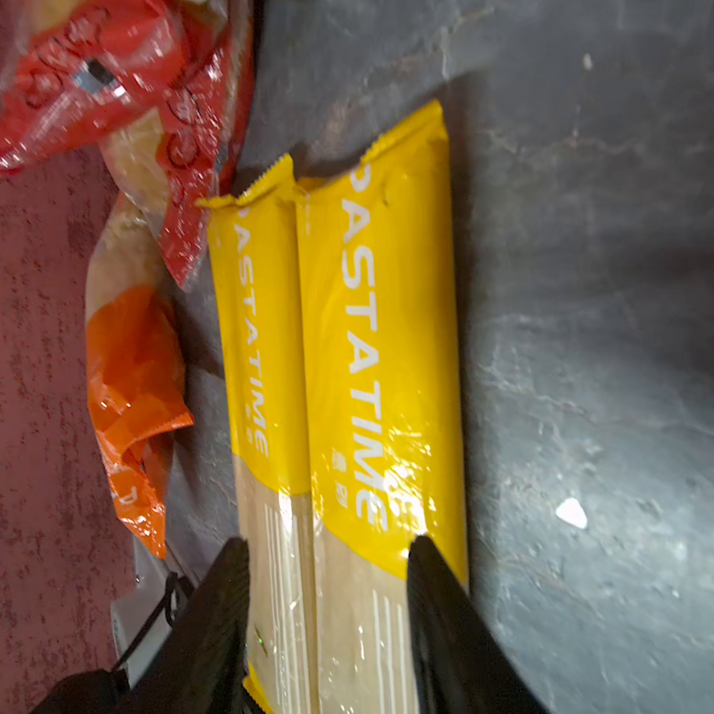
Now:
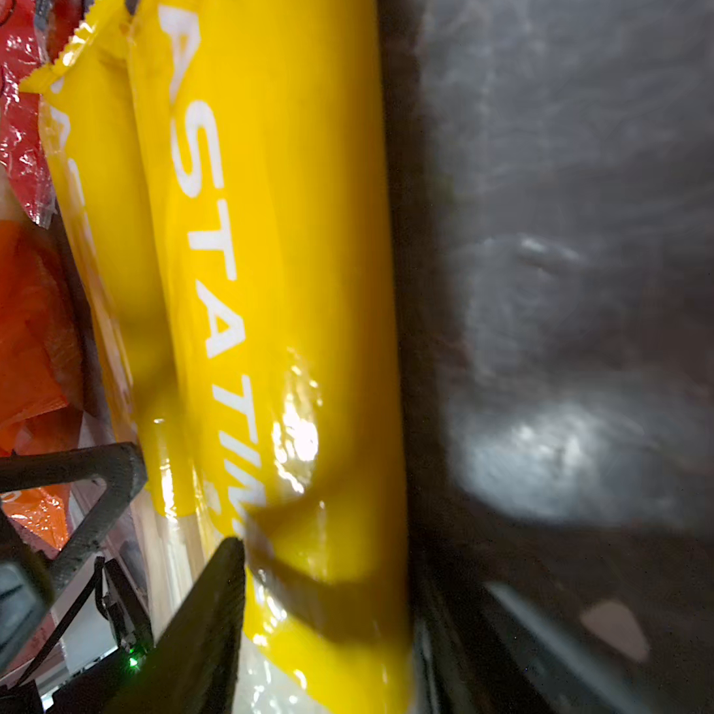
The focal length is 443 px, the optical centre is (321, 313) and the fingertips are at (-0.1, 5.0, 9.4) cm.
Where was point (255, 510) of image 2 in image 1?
[376, 460]
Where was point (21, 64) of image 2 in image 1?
[195, 188]
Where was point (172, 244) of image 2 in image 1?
[329, 311]
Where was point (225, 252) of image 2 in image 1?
[370, 317]
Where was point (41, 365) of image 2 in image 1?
[171, 392]
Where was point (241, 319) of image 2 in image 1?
[377, 351]
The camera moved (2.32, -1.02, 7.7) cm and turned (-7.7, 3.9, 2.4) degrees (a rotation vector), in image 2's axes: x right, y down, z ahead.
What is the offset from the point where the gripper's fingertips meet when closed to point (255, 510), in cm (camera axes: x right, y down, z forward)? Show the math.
Match in image 1: (376, 460)
Lens distortion: small
Without the rotation = (376, 460) rotated by (7.7, -3.9, -2.4) degrees = (349, 394)
Parallax in y = 394 - 510 = -116 px
Pixels from centre = 394 - 313 = 81 px
Depth = (focal length * move down - pixels from centre * move ahead) / parallax = (443 * (-1.02) - 81 * 7.7) / (-116) = (-451.86 - 623.7) / (-116) = -1075.56 / (-116) = 9.3 cm
Right of the camera ≈ -1.4 cm
Down from the camera ≈ 3.9 cm
From the fingertips = (right, down, depth) - fingertips = (-1.4, 3.9, 9.3) - (-0.1, 5.0, 9.4) = (-1.3, -1.1, -0.1) cm
Between the fingers? maybe
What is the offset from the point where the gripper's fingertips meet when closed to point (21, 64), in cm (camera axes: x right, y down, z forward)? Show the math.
Match in image 1: (195, 188)
Lens distortion: small
Without the rotation = (195, 188) rotated by (7.7, -3.9, -2.4) degrees = (148, 124)
Parallax in x = 148 - 21 = 127 px
Pixels from centre = 148 - 321 = -173 px
Depth = (focal length * move right - pixels from centre * move ahead) / parallax = (443 * 2.32 - (-173) * 7.7) / 127 = (1027.76 - (-1332.1)) / 127 = 2359.86 / 127 = 18.6 cm
Right of the camera ≈ -12.6 cm
Down from the camera ≈ -9.8 cm
From the fingertips = (right, down, depth) - fingertips = (-12.6, -9.8, 18.6) - (-0.1, 5.0, 9.4) = (-12.5, -14.8, 9.2) cm
Between the fingers? no
